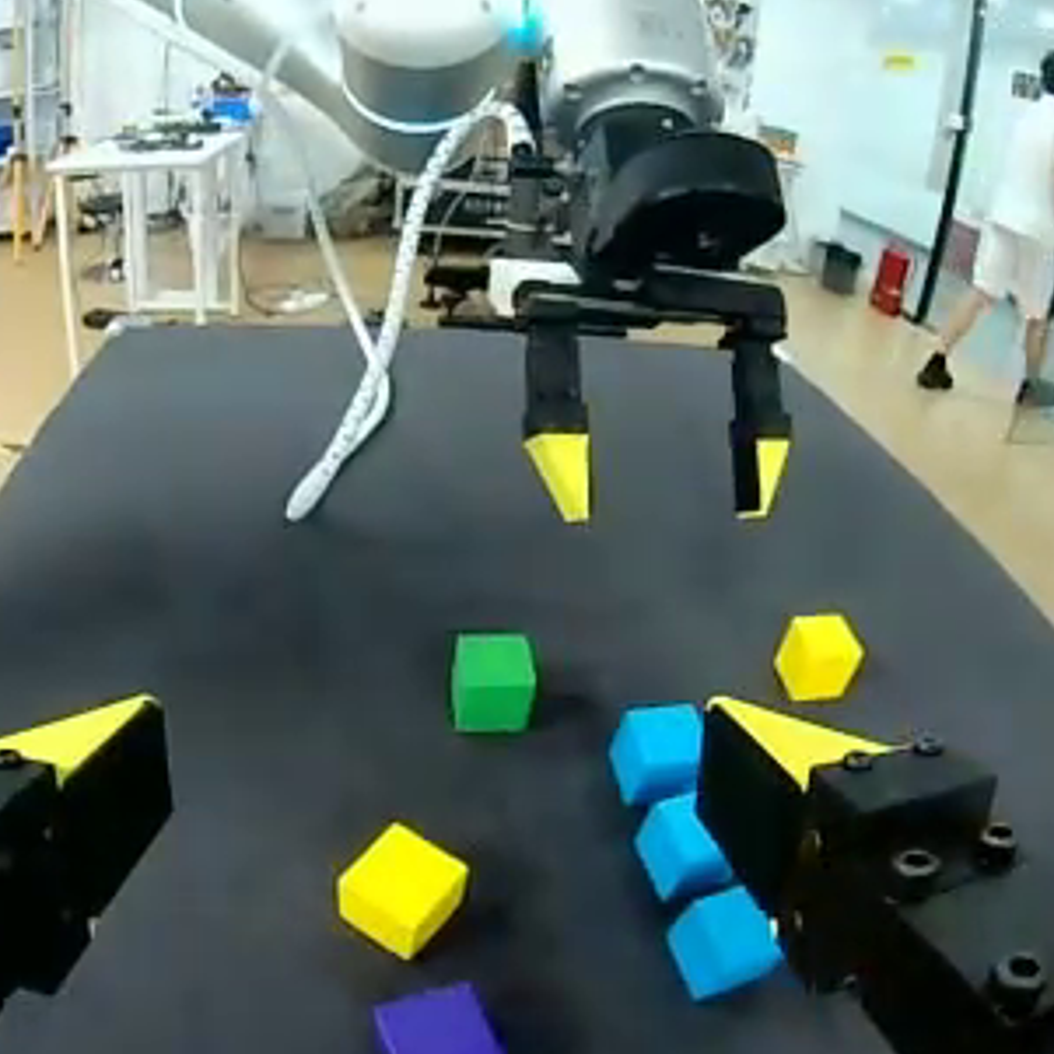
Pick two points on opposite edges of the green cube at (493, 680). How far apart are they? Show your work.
Real span ≈ 4.0 cm
Opposite edges: (493, 635), (493, 730)
Apparent span = 730 - 635 = 95 px
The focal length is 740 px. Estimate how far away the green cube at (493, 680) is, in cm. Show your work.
Depth = focal length · real span / apparent span = 740 · 4.0 / 95 = 31.2 cm
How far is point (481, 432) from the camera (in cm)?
52.8
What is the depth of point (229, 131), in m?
2.493
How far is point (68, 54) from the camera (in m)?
3.381
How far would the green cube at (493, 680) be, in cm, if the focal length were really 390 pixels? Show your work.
Depth = focal length · real span / apparent span = 390 · 4.0 / 95 = 16.4 cm
